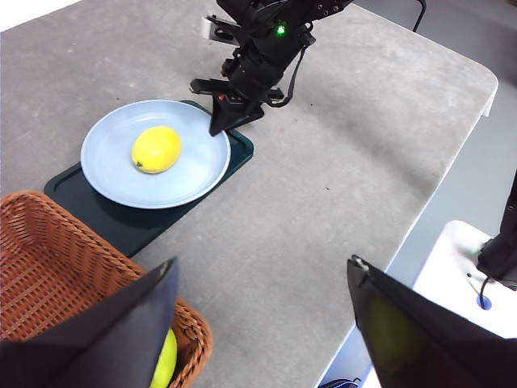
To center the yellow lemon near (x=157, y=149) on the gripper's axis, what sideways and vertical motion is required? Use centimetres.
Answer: The sideways and vertical offset from the gripper's axis to the yellow lemon near (x=157, y=149) is 14.3 centimetres left and 4.4 centimetres down.
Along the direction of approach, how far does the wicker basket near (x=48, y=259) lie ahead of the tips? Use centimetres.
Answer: Still 26.1 centimetres.
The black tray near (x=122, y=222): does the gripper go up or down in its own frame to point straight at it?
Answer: For pointing at the black tray near (x=122, y=222), the required vertical shift in the gripper's frame is down.
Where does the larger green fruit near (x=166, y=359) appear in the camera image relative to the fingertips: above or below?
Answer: The larger green fruit near (x=166, y=359) appears below the fingertips in the camera image.
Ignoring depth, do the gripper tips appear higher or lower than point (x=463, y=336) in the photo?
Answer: The gripper tips are higher in the photo.
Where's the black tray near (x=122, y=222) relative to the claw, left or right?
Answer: I'm going with left.
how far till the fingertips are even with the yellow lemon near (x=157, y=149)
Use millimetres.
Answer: Estimated 368 millimetres.
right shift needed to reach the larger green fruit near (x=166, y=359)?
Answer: no
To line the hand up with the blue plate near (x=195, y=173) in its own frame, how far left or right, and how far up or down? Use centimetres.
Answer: To line the gripper up with the blue plate near (x=195, y=173) in its own frame, it should move 10.0 centimetres left and 8.4 centimetres down.
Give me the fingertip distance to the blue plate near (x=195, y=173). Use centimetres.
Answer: 40.9 centimetres from the fingertips.
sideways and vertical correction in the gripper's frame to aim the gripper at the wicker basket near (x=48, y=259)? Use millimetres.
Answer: The gripper should go 251 millimetres left and 149 millimetres down.
